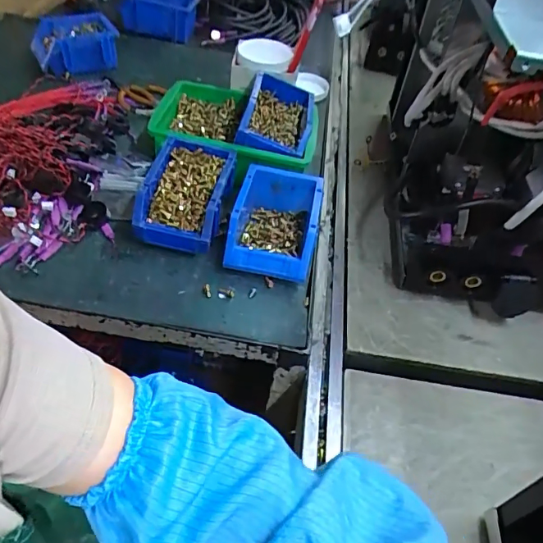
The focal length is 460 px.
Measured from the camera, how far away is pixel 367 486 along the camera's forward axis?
0.304m

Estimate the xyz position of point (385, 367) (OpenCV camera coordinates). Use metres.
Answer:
(0.139, 0.117, 0.555)

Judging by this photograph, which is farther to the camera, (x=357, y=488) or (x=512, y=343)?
(x=512, y=343)

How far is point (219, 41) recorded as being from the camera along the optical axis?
106.6 centimetres

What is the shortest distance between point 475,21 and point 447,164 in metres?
0.200

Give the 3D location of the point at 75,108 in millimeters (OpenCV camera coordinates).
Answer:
(-332, -277, 779)

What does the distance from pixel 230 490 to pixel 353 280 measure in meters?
0.419

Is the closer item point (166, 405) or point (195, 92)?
point (166, 405)

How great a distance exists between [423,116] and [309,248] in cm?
26.9

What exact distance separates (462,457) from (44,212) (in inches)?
23.00

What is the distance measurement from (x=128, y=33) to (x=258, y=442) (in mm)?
1079

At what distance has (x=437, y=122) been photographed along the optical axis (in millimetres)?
690

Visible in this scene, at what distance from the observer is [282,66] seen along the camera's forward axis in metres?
0.780

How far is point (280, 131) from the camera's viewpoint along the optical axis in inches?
28.76

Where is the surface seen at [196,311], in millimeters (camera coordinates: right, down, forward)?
(-90, 48, 551)

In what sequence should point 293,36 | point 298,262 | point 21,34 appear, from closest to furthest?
point 298,262
point 21,34
point 293,36

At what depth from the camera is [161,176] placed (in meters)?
0.612

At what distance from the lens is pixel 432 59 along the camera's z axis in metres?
0.745

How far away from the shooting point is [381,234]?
0.694 m

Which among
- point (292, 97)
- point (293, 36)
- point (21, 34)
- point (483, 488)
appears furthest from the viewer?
point (293, 36)

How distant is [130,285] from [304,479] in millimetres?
356

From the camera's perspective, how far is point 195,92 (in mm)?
780
